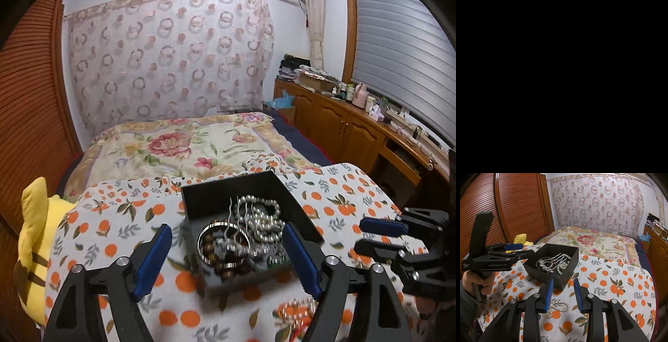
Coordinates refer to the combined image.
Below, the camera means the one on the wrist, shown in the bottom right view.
Q1. Let me know the depth of the cloth at column 616, row 290. Round it.
A1. roughly 0.17 meters

Q2. how far apart the silver hair comb at column 557, row 257 and the cloth at column 616, row 290
Round it.
A2. roughly 0.21 meters

Q3. Say the depth of the black open box at column 570, row 252. Round it.
A3. roughly 0.26 meters

Q4. So how far away from us is the silver hair comb at column 557, row 257 in this picture? Round it.
A4. roughly 0.27 meters

Q5. Farther one, pixel column 524, row 290 or pixel column 565, row 298?
A5. pixel column 524, row 290

Q6. Depth order question: does pixel column 513, row 287 come after pixel column 511, row 222 going away from the camera? Yes or no?
A6. no

Q7. Depth order question: does pixel column 577, row 261 come after pixel column 583, row 315 going away from the camera? Yes or no?
A7. yes

